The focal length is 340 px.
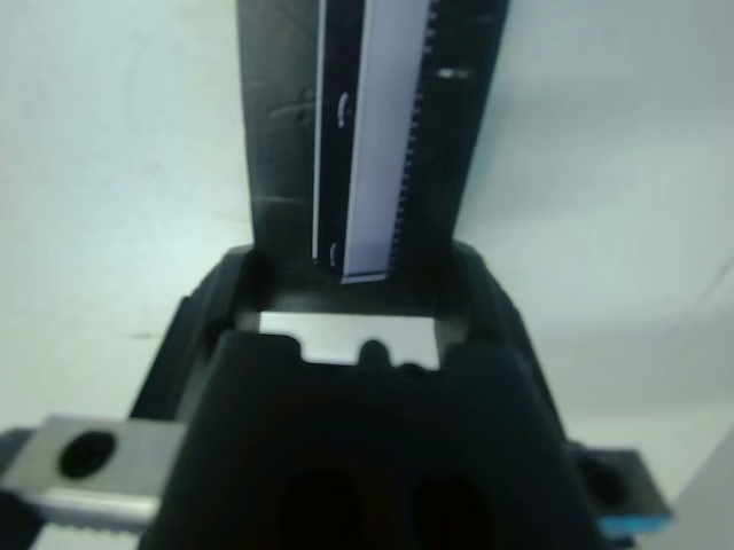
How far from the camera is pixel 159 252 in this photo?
0.364 ft

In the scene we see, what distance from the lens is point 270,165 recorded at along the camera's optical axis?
0.271 feet

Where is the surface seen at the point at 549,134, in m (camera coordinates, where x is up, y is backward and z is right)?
(0.042, -0.100, 0.059)

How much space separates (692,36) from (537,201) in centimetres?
6.1

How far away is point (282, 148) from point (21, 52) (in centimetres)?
7.2

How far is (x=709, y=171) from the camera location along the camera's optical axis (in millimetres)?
112

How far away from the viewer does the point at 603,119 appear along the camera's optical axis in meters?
0.099

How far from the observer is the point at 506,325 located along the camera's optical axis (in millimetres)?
74

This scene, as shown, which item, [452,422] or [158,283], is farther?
[158,283]

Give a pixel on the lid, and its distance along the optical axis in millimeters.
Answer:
(367,139), 79 millimeters

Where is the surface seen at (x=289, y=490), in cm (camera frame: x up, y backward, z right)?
(-2.5, -4.0, -0.7)

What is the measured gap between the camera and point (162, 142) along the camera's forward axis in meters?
0.095

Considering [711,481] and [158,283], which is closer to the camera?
[158,283]

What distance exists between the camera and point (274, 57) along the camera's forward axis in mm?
71

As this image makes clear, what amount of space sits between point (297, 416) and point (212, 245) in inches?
3.20

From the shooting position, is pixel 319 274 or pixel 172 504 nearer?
pixel 172 504

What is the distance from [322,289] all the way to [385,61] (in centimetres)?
6.0

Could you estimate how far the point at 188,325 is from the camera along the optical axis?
0.075 meters
